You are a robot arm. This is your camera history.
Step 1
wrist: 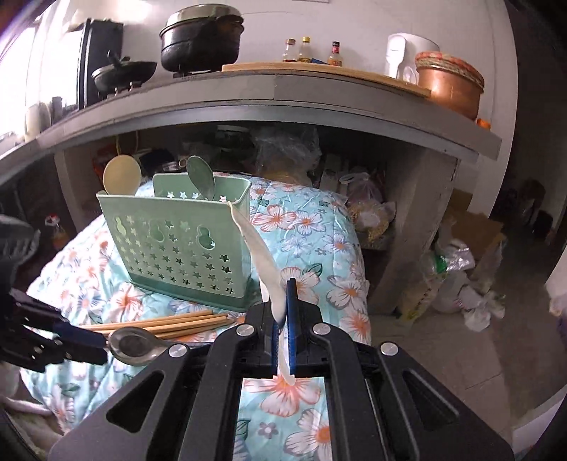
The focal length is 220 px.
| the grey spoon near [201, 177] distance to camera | 0.22 meters. |
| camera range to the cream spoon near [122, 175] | 0.23 meters. |
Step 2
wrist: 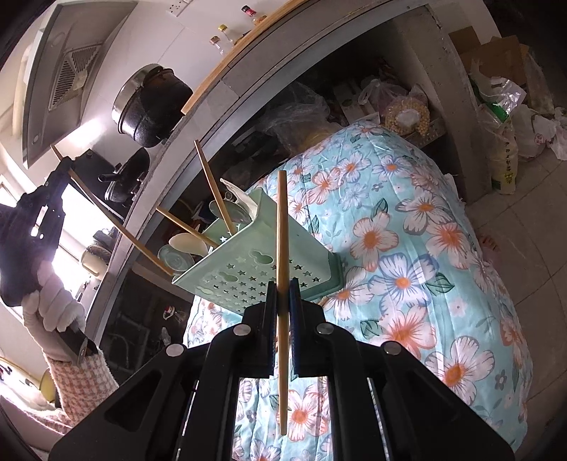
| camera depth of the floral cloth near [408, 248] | 0.20 meters. |
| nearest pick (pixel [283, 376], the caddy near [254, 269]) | Pixel [283, 376]. |
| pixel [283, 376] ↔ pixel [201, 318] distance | 0.36 meters. |
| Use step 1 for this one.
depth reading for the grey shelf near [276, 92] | 0.37 meters. |
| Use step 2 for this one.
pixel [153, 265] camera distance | 1.00 meters. |
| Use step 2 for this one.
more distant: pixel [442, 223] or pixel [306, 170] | Pixel [306, 170]. |
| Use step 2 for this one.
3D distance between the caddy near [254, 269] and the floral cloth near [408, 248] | 0.17 meters. |
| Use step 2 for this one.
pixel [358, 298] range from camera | 0.23 meters. |
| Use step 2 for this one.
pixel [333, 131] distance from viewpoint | 0.61 meters. |
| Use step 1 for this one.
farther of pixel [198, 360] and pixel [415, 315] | Pixel [415, 315]. |
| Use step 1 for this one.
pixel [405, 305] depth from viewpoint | 0.72 meters. |
